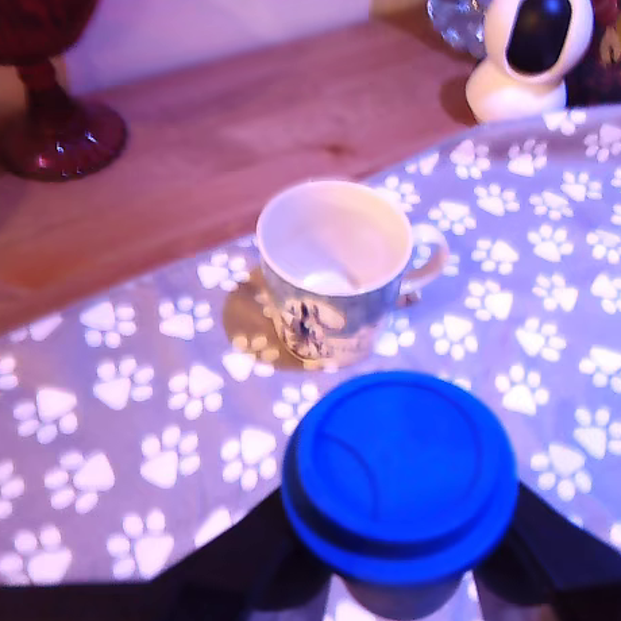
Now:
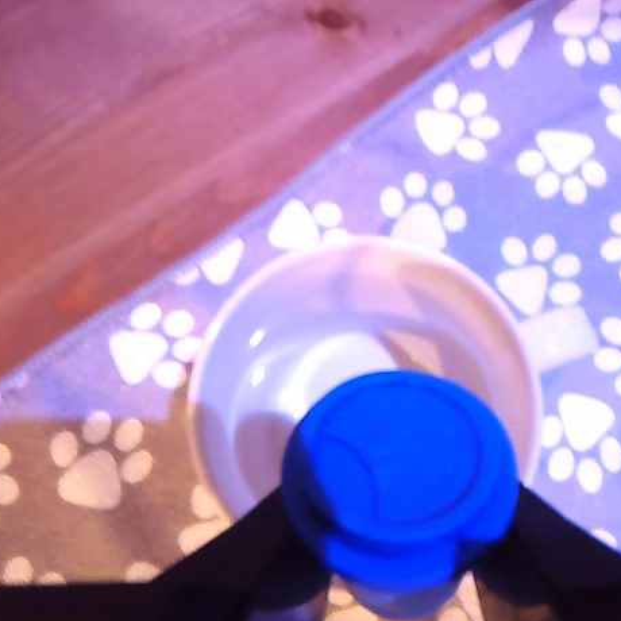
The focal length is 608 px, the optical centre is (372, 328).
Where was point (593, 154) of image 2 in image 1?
[469, 214]
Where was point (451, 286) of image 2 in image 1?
[377, 204]
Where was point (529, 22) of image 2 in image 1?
[437, 154]
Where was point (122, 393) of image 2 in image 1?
[201, 292]
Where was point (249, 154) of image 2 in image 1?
hidden
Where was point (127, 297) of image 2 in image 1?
[211, 250]
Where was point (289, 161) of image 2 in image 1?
hidden
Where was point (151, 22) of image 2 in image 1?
[240, 142]
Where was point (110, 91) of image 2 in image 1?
[214, 167]
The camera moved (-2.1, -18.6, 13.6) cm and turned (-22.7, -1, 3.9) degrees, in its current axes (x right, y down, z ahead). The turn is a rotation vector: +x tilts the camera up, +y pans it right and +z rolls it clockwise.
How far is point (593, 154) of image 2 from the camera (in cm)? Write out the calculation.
In image 1: (469, 214)
Lens distortion: small
Without the rotation = (469, 214) rotated by (22.7, 1, -3.9) degrees = (480, -81)
Shift in y = -81 - 154 = -235 px
Pixels from centre = -81 - 328 = -409 px
Depth = (focal length · move down - pixels from centre · move ahead) / shift = (608 · (-18.6) - (-409) · 13.6) / (-235) = (-11308.8 - (-5562.4)) / (-235) = -5746.4 / (-235) = 24.5 cm
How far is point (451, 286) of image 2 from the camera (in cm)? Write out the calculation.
In image 1: (377, 204)
Lens distortion: small
Without the rotation = (377, 204) rotated by (22.7, 1, -3.9) degrees = (370, -86)
Shift in y = -86 - 286 = -372 px
Pixels from centre = -86 - 328 = -414 px
Depth = (focal length · move down - pixels from centre · move ahead) / shift = (608 · (-18.6) - (-414) · 13.6) / (-372) = (-11308.8 - (-5630.4)) / (-372) = -5678.4 / (-372) = 15.3 cm
